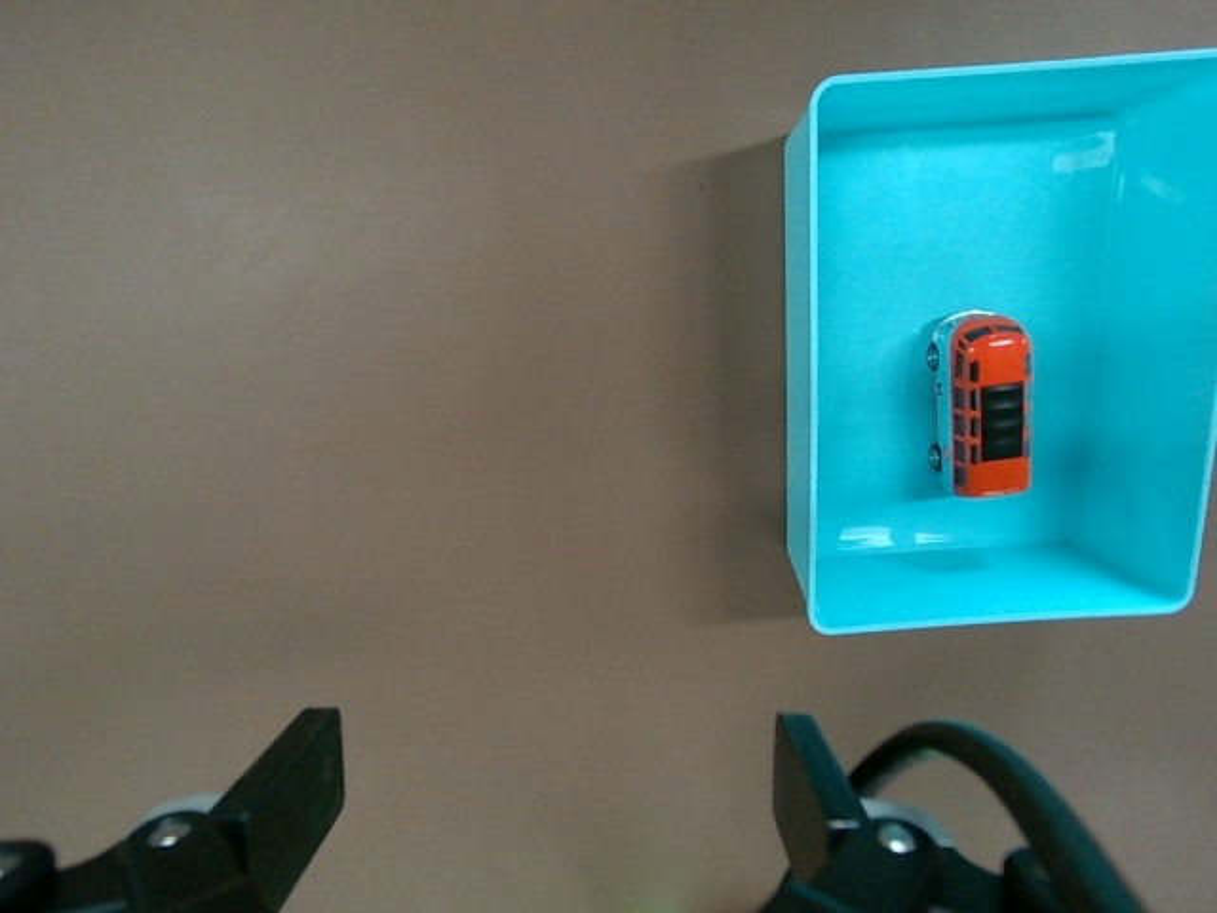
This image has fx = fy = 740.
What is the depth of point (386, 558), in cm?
54.7
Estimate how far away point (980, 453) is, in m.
0.46
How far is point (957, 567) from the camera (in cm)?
52.5
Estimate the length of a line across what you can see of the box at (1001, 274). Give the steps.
Real span ≈ 31.5 cm
Endpoints: (1001, 67), (1001, 622)
Apparent span = 622 - 67 = 555 px
